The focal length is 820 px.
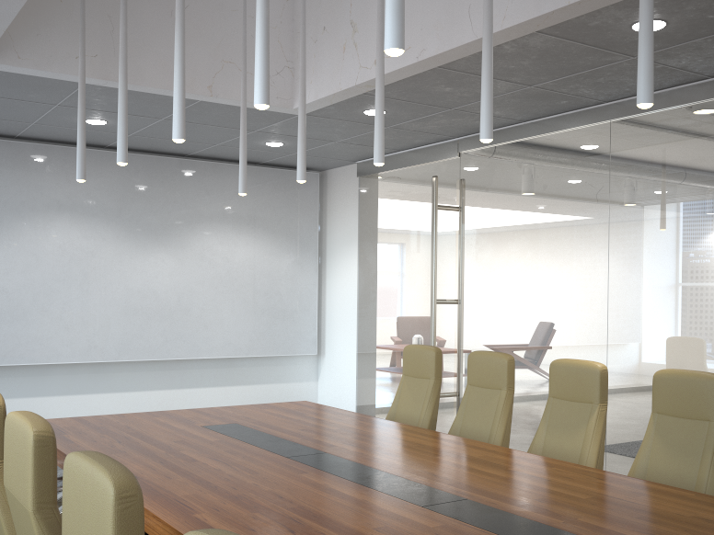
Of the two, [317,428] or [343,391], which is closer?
[317,428]

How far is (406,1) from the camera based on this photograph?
20.0 ft

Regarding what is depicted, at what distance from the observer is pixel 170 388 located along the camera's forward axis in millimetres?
10127

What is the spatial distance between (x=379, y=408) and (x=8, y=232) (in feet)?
15.5

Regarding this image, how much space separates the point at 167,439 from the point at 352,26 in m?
3.65

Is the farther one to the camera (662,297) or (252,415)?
(662,297)

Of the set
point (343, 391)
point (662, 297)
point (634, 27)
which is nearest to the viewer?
point (634, 27)

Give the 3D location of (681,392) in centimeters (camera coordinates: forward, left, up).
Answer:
(449, -179, -69)

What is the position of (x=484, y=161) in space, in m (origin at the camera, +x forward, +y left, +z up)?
(8.54, -1.32, 1.10)

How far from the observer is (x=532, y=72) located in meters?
6.24

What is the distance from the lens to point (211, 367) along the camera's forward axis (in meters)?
10.4

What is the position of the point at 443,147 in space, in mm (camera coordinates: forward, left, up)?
(9065, -959, 1322)

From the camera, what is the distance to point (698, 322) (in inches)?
252

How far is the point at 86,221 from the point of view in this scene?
9.41 meters

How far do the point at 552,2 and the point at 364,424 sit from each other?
2.98m

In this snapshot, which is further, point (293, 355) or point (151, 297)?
point (293, 355)

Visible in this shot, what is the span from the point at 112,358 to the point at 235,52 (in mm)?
4163

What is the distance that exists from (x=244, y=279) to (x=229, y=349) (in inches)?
36.0

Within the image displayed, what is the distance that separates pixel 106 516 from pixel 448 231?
7455 mm

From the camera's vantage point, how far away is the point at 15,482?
2.58 m

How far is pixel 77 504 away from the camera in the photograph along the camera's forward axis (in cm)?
195

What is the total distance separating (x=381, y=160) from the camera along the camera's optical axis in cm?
518

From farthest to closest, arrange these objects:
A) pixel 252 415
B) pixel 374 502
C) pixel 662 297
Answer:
1. pixel 662 297
2. pixel 252 415
3. pixel 374 502
